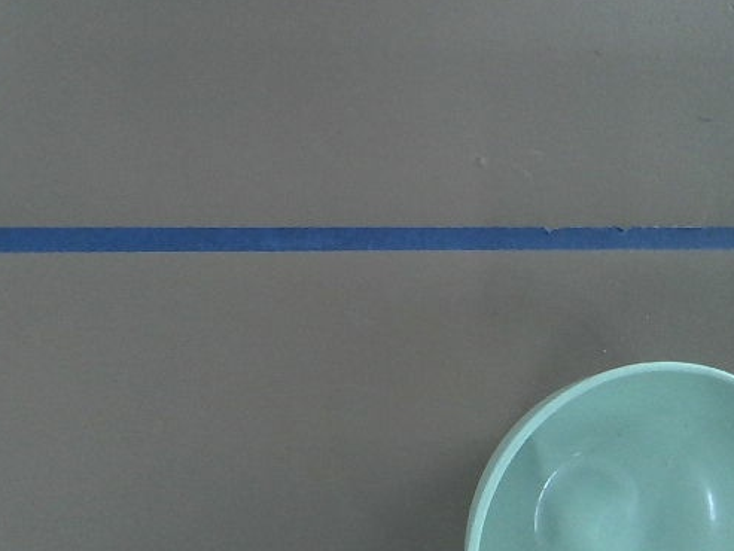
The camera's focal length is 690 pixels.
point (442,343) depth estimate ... 28.4 cm
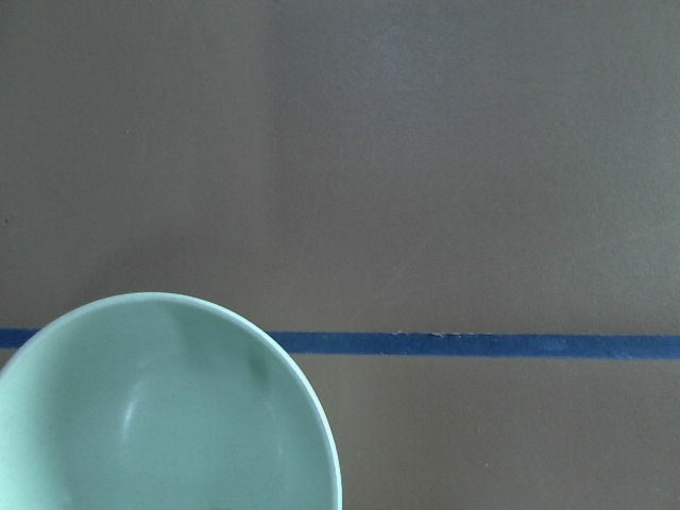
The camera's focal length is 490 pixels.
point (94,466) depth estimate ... 20.9 cm
